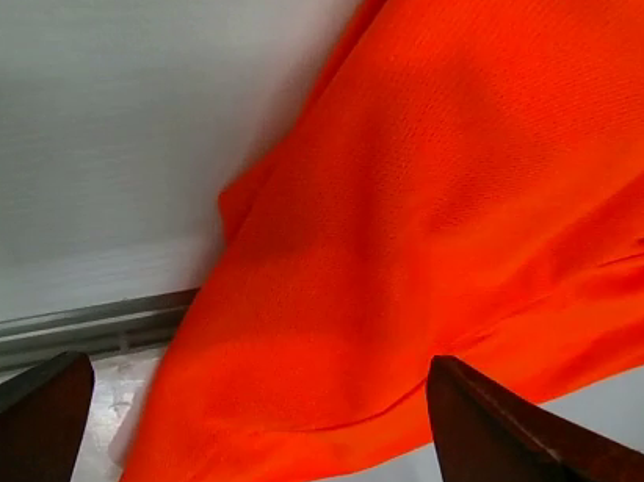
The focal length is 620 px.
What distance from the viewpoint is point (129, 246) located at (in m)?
0.201

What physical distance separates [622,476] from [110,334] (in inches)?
7.70

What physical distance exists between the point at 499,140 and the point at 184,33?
0.297 feet

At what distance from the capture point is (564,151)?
0.183 m

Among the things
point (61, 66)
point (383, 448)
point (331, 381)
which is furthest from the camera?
point (383, 448)

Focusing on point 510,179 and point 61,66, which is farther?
point 510,179

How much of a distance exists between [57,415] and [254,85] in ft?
0.335

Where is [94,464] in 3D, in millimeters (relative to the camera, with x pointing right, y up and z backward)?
(-108, -106, -277)

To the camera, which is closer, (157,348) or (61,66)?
(61,66)

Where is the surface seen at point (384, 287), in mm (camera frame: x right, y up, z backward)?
(20, -16, -205)

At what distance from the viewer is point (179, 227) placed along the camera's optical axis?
20.2 cm

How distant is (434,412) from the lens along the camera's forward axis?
0.143 metres

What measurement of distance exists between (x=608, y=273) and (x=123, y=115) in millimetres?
217

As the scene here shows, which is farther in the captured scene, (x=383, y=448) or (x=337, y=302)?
(x=383, y=448)

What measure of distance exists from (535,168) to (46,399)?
0.475 feet

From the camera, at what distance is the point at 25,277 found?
0.196 m

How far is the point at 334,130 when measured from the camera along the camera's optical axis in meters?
0.179

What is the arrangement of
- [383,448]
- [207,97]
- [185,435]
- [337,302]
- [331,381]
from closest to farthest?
1. [207,97]
2. [337,302]
3. [331,381]
4. [185,435]
5. [383,448]

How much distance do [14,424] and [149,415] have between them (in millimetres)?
158

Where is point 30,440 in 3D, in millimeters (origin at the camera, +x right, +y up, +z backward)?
(-55, -38, -109)

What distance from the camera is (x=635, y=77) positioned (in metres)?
0.177

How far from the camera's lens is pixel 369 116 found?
0.175m

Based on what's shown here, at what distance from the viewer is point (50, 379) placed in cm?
12.1
